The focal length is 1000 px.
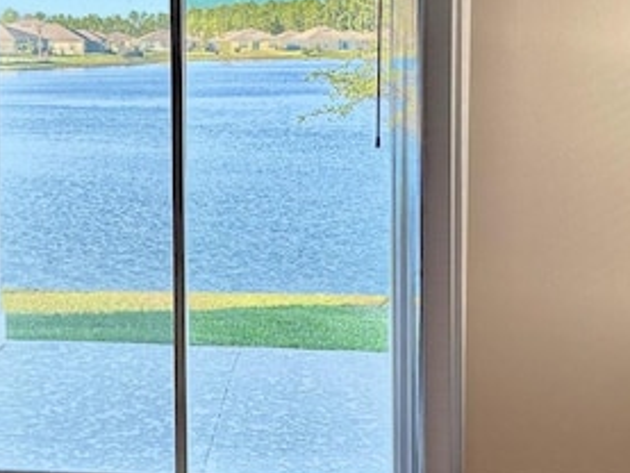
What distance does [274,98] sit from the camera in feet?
10.8

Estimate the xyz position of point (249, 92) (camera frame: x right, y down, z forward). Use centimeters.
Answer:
(-22, -48, 328)

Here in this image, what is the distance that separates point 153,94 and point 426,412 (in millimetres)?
1353

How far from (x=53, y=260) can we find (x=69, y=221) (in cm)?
15

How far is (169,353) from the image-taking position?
3444mm

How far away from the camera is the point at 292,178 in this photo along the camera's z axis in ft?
11.0

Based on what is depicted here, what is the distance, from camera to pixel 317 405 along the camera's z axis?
352 centimetres

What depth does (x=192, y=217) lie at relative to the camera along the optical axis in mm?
3362

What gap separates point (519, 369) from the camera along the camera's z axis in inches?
134

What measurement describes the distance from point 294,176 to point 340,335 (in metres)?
0.57

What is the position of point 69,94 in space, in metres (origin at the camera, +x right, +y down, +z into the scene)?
(-0.83, -0.48, 3.28)

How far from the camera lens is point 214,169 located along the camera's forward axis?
3333 mm

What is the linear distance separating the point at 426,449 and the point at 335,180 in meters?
0.90

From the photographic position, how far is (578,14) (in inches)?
126

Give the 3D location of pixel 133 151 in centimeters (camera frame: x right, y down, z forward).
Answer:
(-61, -29, 332)

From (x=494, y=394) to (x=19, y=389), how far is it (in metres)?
1.62

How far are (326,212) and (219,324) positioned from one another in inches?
20.9

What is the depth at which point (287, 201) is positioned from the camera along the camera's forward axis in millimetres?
3363
